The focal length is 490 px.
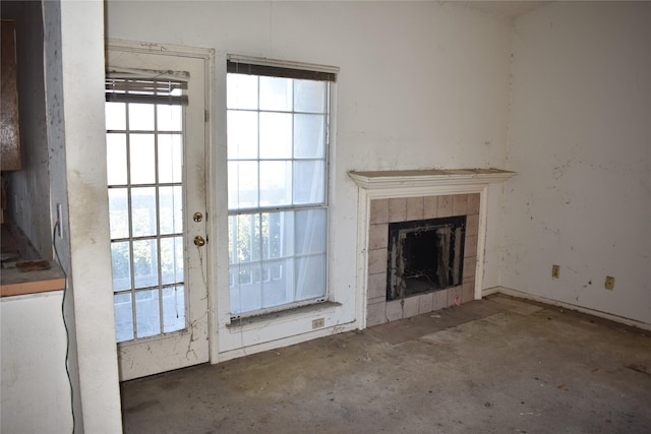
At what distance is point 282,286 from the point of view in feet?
11.6

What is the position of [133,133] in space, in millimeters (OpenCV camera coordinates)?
(-1101, -479, 2832)

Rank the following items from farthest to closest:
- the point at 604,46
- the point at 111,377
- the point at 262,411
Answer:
the point at 604,46 → the point at 262,411 → the point at 111,377

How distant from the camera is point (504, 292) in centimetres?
493

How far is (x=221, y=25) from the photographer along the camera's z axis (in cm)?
300

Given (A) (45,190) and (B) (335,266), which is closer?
(A) (45,190)

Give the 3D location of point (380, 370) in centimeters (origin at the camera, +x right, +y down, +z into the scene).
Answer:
(36, 100, 323)

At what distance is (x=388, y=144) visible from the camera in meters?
3.89

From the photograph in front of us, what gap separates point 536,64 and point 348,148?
6.99 feet

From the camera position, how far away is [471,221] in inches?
180

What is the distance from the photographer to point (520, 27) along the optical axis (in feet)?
15.0

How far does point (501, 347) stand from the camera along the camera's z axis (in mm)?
3619

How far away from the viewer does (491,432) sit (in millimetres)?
2553

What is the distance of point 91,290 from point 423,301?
3.10 meters

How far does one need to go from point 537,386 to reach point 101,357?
99.5 inches

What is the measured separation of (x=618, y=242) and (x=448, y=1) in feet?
8.03

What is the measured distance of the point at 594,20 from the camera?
13.3ft

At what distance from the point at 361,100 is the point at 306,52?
57cm

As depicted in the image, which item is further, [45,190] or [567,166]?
[567,166]

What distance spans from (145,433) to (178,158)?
1.54 metres

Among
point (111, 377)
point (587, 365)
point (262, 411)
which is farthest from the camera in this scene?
point (587, 365)

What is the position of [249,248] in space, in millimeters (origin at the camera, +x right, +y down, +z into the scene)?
(-514, 214, 3348)

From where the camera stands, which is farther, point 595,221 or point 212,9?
point 595,221
